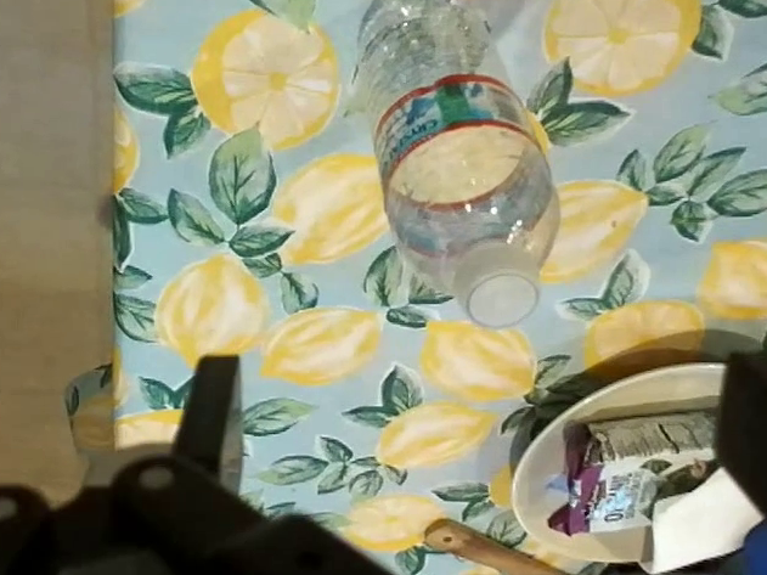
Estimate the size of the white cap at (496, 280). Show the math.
Actual size ≈ 2.9 cm
Edge pixels: (496, 243), (496, 327)
Apparent size = 327 - 243 = 84 px
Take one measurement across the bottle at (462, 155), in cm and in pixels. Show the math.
Actual size ≈ 5.8 cm
Edge pixels: (382, 183), (532, 131)
Apparent size = √((532 - 382)² + (183 - 131)²) = 159 px
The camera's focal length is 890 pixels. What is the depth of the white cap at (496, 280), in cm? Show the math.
Distance from the camera = focal length × actual size / apparent size = 890 × 2.9 / 84 = 30.7 cm
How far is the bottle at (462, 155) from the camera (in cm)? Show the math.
Distance from the camera = focal length × actual size / apparent size = 890 × 5.8 / 159 = 32.5 cm
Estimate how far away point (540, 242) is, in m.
0.307
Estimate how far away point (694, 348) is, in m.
0.595
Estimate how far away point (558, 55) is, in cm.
45.4
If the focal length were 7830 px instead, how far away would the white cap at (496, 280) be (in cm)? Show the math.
Distance from the camera = focal length × actual size / apparent size = 7830 × 2.9 / 84 = 270.3 cm
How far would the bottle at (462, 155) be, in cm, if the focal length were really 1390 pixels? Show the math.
Distance from the camera = focal length × actual size / apparent size = 1390 × 5.8 / 159 = 50.7 cm
